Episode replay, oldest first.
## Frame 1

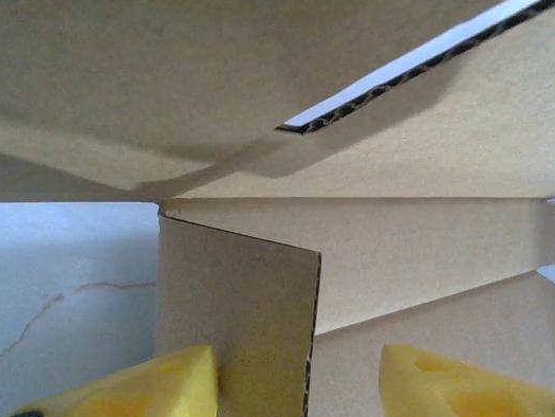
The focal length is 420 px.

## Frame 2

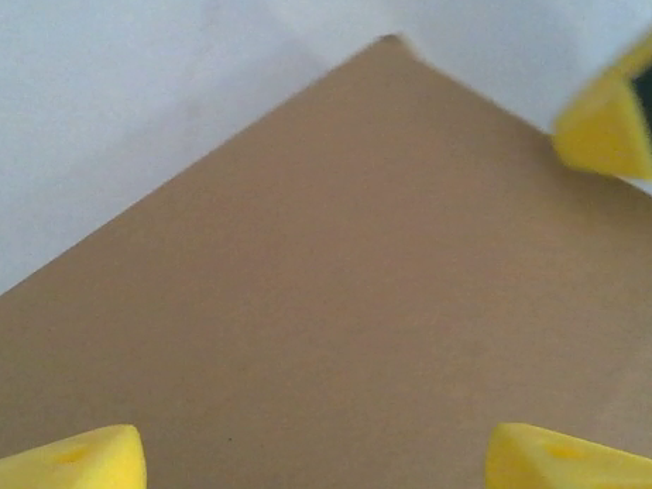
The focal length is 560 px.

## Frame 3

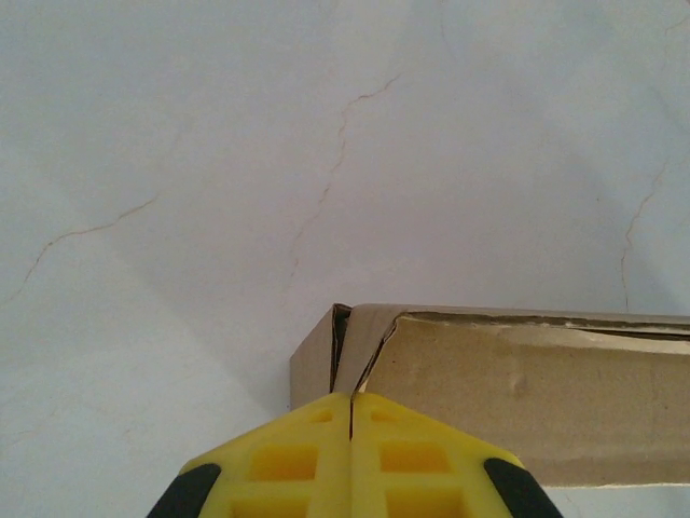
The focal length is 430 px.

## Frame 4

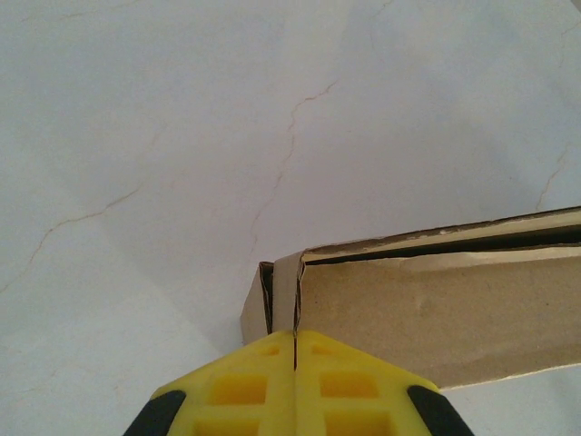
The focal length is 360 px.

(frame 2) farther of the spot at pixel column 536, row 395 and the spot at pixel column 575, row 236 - the spot at pixel column 575, row 236
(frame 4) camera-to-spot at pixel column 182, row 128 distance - 32.6cm
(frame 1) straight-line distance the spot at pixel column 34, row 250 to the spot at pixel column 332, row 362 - 11.9cm
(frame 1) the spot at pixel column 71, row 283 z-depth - 13.3cm
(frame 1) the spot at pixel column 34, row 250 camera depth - 12.9cm
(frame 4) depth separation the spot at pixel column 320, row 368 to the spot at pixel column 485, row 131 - 31.5cm
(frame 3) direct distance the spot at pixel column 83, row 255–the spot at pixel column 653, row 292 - 43.3cm
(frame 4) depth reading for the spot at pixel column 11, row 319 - 24.7cm
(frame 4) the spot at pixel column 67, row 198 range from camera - 28.5cm
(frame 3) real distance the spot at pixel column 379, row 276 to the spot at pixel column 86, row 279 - 19.3cm
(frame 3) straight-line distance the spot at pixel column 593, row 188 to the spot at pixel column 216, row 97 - 33.2cm
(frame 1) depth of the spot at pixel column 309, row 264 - 8.5cm
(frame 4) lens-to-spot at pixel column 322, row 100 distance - 36.6cm
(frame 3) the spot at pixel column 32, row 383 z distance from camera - 24.2cm
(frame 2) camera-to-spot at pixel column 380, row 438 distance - 15.9cm
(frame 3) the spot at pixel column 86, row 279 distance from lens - 26.7cm
